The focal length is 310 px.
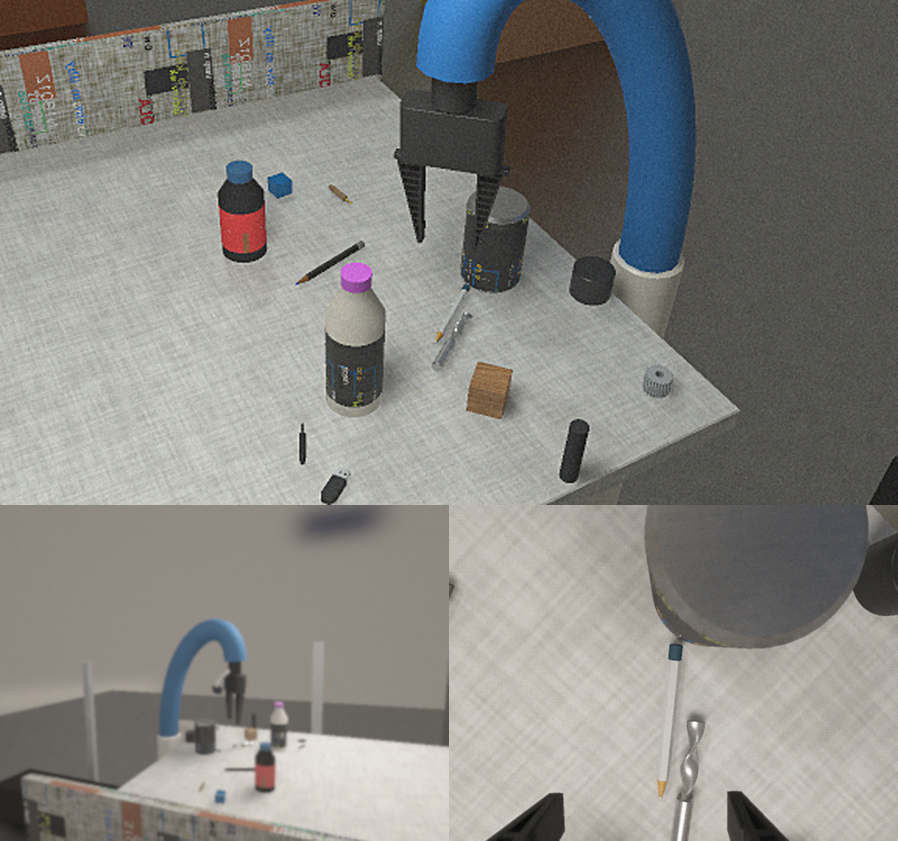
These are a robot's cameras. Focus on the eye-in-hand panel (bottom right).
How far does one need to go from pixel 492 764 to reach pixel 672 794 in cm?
12.6

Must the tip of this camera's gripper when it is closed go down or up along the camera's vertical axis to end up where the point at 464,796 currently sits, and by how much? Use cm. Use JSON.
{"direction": "down", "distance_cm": 3.6}

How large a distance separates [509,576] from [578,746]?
121 mm

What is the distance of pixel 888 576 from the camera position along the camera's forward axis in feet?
0.58

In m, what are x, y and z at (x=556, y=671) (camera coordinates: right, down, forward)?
(-0.078, -0.001, 0.207)

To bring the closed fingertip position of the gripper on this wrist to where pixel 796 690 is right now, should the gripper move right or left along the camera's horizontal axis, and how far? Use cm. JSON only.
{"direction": "right", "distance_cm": 9.6}

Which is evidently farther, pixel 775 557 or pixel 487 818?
pixel 487 818

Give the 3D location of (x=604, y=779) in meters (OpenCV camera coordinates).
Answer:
(-0.048, 0.074, 0.215)

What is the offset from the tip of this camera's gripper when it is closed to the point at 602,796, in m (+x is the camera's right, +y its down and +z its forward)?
(-0.040, 0.038, 0.109)

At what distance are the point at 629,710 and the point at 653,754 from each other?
3.6 cm

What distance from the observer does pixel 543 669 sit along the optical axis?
0.21 m

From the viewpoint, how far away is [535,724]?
0.21 meters

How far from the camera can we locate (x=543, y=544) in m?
0.20

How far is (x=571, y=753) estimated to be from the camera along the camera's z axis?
21.2cm

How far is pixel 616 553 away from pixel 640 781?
15.5cm

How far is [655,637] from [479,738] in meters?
0.14

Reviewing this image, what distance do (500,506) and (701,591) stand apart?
0.568 feet

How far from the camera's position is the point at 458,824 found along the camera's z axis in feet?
0.70

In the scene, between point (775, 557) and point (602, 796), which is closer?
point (775, 557)

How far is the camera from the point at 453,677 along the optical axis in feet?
0.67

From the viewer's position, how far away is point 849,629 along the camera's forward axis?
213 mm

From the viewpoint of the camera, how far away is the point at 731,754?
0.713 ft

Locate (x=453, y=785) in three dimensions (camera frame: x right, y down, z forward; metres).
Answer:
(-0.150, 0.077, 0.211)

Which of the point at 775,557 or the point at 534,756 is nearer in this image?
the point at 775,557

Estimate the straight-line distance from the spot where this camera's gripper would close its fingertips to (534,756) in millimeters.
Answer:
135
